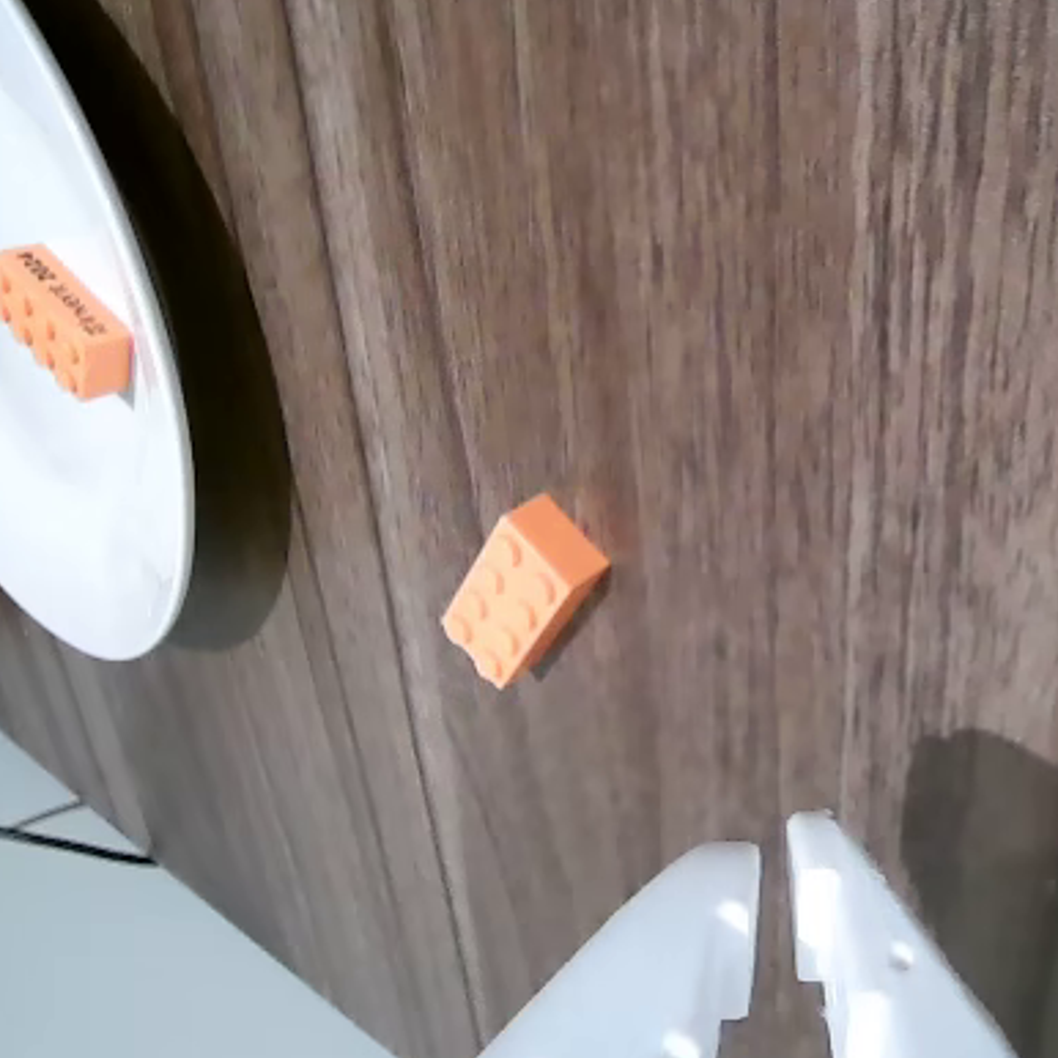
Q1. Measure the straight-line distance from the orange lego block at (x=538, y=566) to the white plate at (x=69, y=494). Answer in inches. No need to be exact.
A1. About 7 inches.

Q2. The white plate is how far from the camera (inches)? No need to be exact.
A2. About 11 inches.

